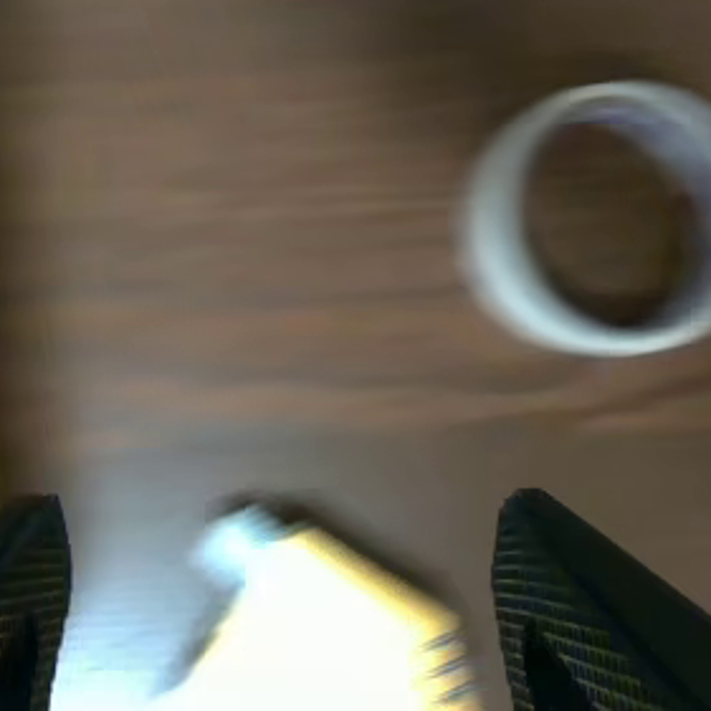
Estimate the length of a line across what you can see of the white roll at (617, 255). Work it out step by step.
True size ≈ 9.3 cm
Edge pixels: (617, 82), (617, 355)
Size in pixels = 355 − 82 = 273 px
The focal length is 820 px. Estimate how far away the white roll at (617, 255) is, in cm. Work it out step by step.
Distance = focal length × true size ÷ size in pixels = 820 × 9.3 ÷ 273 = 27.9 cm
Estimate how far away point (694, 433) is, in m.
0.286
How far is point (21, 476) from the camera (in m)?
0.282
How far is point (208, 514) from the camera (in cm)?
28.1
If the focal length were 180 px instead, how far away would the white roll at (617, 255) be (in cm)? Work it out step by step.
Distance = focal length × true size ÷ size in pixels = 180 × 9.3 ÷ 273 = 6.1 cm
